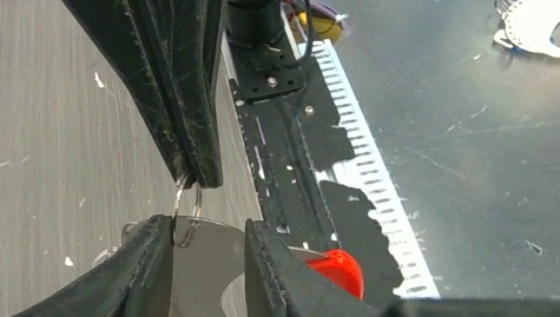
* **greater camera distance (point column 320, row 130, point column 408, row 246):** point column 320, row 130
* **further back: point column 481, row 22 or point column 389, row 167:** point column 481, row 22
* **viewer distance to point column 447, row 64 (centimeters):** 59.0
* **point column 287, row 101 vs point column 144, row 246 closest:** point column 144, row 246
* **point column 481, row 22–point column 447, row 64 distance (centimeters):** 7.9
* **est. distance point column 408, row 246 to point column 287, row 101 (centimeters):** 20.1
* **3D distance between point column 320, row 130 and point column 144, row 246 (centimeters):** 43.8
